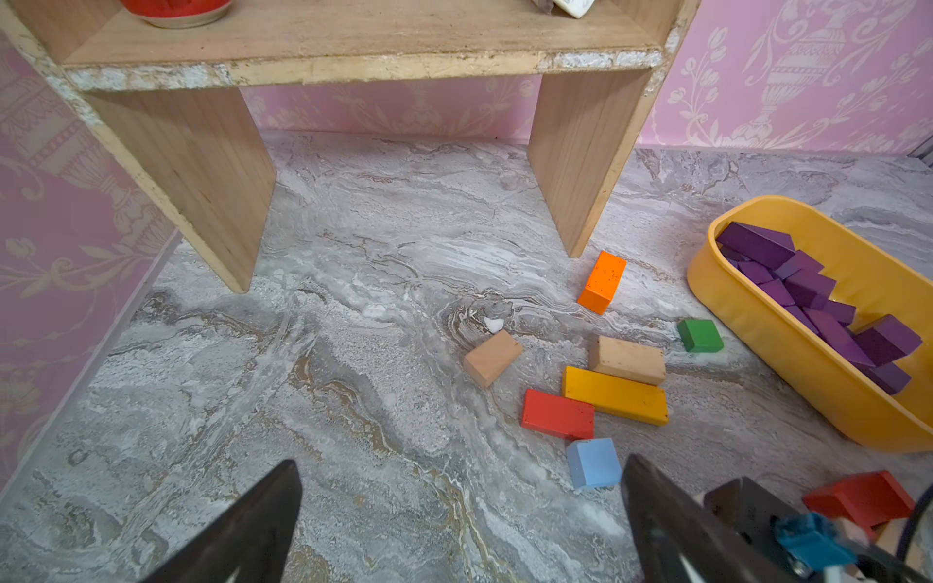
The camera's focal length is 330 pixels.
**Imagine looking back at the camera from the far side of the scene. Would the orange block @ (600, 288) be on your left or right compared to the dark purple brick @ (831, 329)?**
Right

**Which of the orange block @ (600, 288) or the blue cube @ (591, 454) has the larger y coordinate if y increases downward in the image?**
The blue cube

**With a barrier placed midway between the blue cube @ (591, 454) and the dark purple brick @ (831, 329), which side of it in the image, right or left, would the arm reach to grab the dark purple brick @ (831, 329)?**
Right

